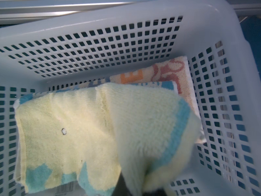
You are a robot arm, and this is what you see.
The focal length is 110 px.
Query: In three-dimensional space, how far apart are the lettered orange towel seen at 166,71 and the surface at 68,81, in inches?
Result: 8 in
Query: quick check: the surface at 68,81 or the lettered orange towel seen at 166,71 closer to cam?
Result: the lettered orange towel seen at 166,71
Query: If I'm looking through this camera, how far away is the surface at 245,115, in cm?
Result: 11 cm
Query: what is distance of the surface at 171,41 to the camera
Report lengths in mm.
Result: 160 mm
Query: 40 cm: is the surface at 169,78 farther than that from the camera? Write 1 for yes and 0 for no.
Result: 0
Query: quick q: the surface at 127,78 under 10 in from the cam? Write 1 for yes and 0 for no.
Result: 1
